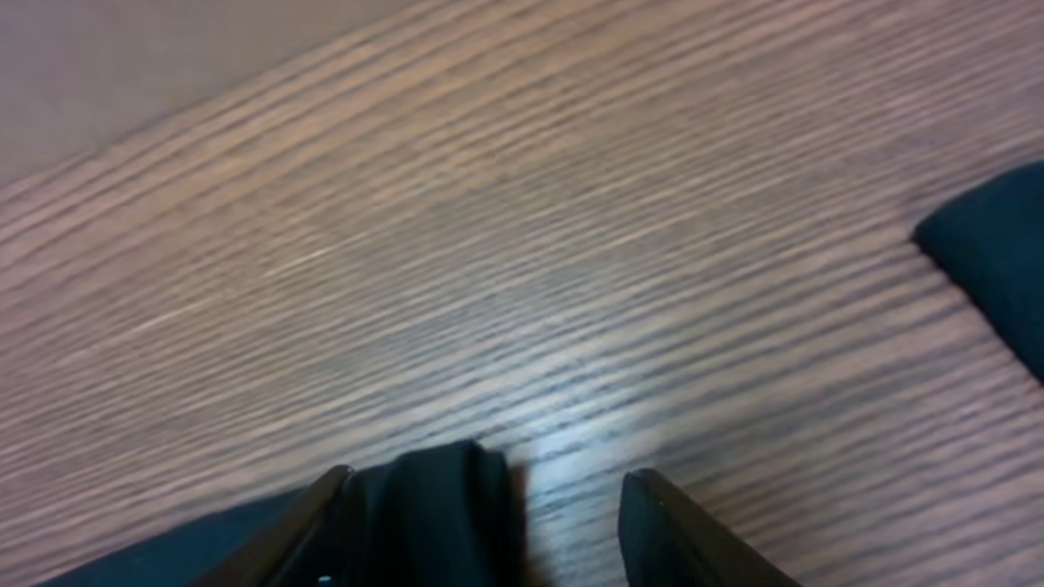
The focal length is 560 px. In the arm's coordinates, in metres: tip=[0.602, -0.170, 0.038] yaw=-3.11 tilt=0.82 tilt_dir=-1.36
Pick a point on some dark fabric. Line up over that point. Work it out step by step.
Dark fabric: pixel (981, 236)
Going straight down, the gripper lands at: (523, 501)
Error right in the picture ≈ 0.109 m
Error up in the picture ≈ 0.057 m
Picture right, in the arm's axes = (cos(yaw), sin(yaw)) = (cos(-3.11), sin(-3.11)) = (-1.000, -0.032)
Picture up, in the arm's axes = (-sin(yaw), cos(yaw)) = (0.032, -1.000)
Move = error right × picture right + error up × picture up = 0.109 × (-1.000, -0.032) + 0.057 × (0.032, -1.000) = (-0.107, -0.060) m
Target = tip + move = (0.602, -0.170) + (-0.107, -0.060) = (0.495, -0.230) m
Distance to move = √((-0.107)² + (-0.060)²) = 0.123 m
Already lined up (within 0.02 m)? 0.123 ≥ 0.02, so no
